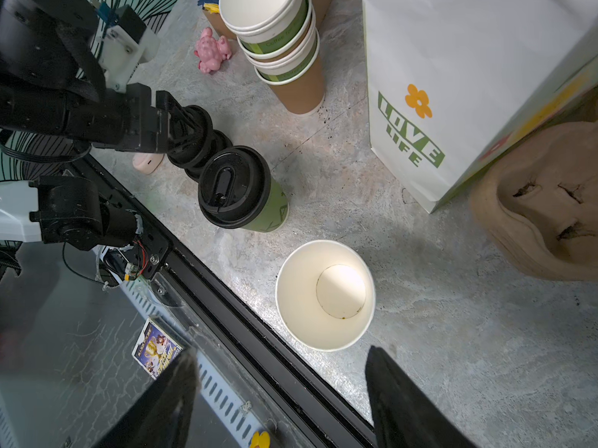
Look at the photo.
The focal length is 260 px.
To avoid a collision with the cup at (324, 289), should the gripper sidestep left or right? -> left
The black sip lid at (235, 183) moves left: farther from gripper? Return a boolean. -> True
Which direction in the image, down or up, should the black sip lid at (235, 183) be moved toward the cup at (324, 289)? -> down
